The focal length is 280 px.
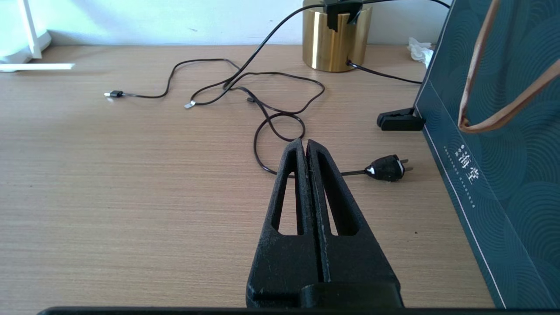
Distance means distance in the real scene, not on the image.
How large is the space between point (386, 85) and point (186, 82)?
35.0 cm

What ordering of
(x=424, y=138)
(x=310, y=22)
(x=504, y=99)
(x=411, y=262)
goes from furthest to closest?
1. (x=310, y=22)
2. (x=424, y=138)
3. (x=411, y=262)
4. (x=504, y=99)

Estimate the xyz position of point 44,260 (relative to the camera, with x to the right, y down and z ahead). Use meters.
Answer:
(-0.242, 0.104, 0.285)

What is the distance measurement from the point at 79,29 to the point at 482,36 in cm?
72.3

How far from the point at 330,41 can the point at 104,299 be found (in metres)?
0.46

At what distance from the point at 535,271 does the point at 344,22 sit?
0.39m

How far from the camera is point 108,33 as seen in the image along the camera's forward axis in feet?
1.97

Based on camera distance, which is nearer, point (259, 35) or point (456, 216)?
point (456, 216)

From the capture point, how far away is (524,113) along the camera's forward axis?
219mm

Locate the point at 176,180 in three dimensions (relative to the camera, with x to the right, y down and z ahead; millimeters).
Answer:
(-130, 27, 351)

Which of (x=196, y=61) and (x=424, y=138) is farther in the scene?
(x=196, y=61)

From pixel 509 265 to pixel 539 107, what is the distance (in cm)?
13.0

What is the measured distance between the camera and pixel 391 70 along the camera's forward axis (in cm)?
50.5

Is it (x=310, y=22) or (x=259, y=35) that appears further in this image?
(x=259, y=35)

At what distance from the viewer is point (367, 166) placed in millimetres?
359

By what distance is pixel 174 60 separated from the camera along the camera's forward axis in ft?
1.84

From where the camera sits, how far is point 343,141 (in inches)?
15.36

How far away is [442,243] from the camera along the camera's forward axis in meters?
0.29

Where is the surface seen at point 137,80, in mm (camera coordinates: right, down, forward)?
(-266, -144, 517)

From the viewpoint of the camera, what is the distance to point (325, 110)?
1.438 feet

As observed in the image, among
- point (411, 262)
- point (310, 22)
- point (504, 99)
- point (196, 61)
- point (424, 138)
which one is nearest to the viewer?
point (504, 99)

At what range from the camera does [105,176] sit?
0.36 m

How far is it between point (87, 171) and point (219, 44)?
0.37 metres
